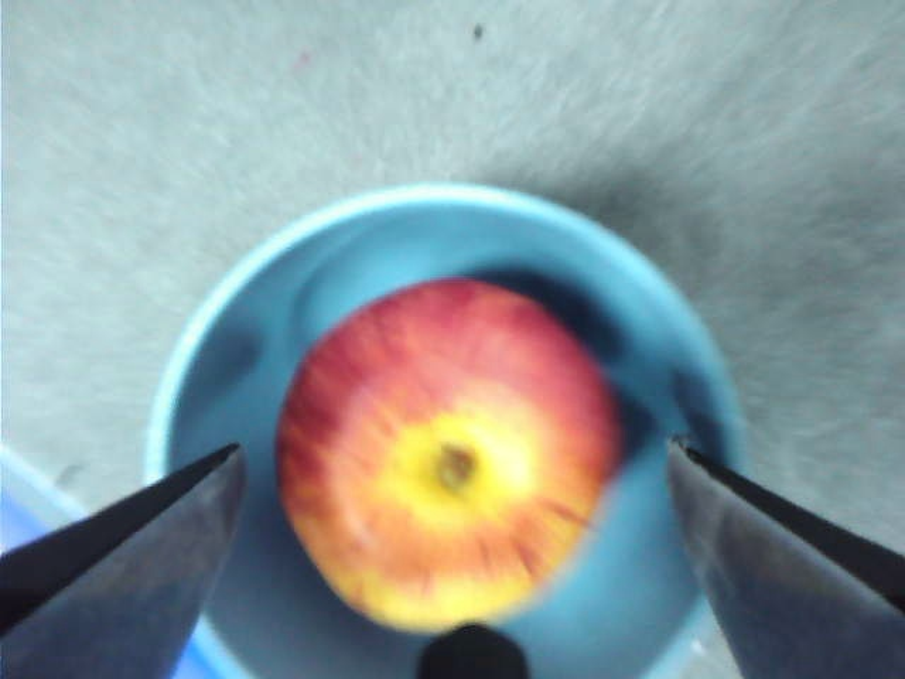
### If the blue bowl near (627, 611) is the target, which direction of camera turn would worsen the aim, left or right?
Left

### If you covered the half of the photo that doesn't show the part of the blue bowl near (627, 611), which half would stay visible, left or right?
Right

